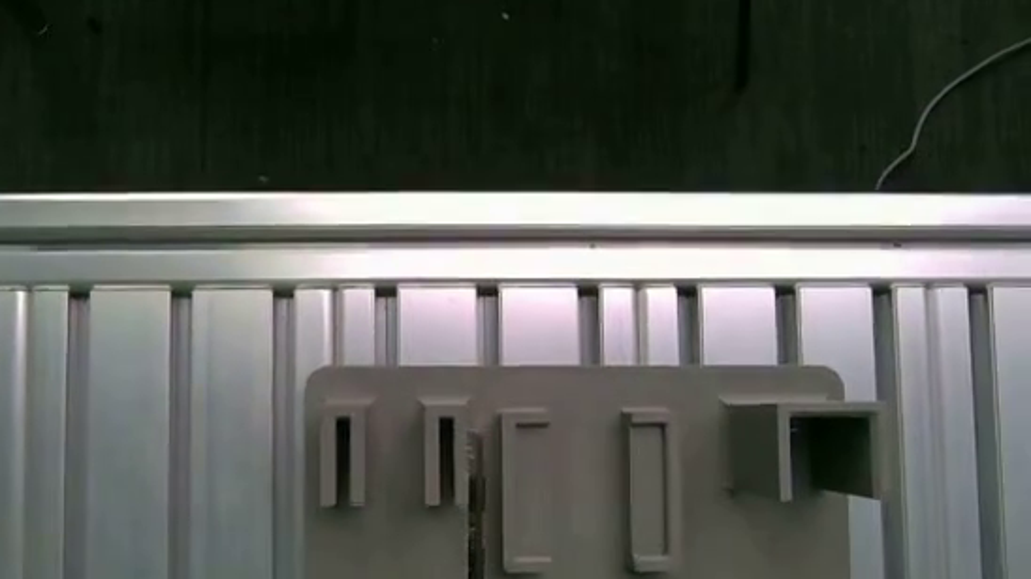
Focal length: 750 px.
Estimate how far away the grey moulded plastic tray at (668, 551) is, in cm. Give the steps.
Physical size ≈ 20.6 cm
Edges: (305, 577), (849, 577)
Size in pixels = 849 - 305 = 544 px
Depth = focal length × physical size / size in pixels = 750 × 20.6 / 544 = 28.4 cm
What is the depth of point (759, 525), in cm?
28.2
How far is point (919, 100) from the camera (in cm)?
114.0
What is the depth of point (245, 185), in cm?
109.0
